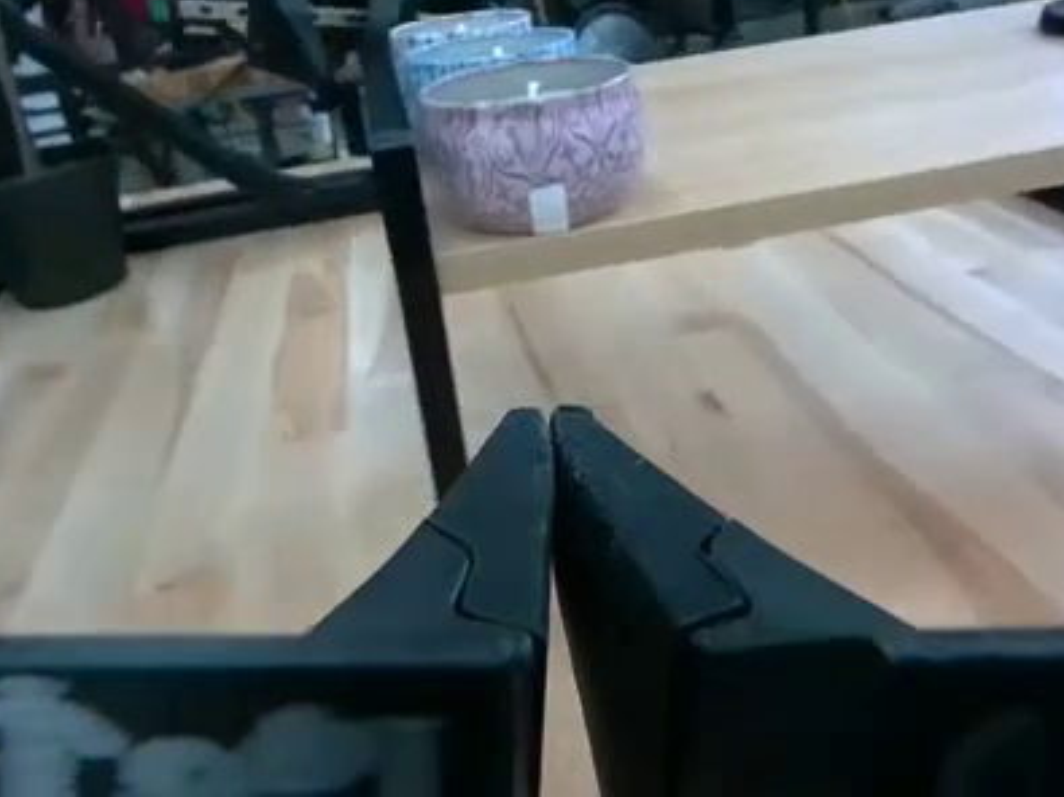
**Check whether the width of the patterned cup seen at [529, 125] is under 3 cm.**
No

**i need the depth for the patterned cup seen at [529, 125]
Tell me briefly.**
From the lens, the patterned cup seen at [529, 125] is about 21.3 cm away.

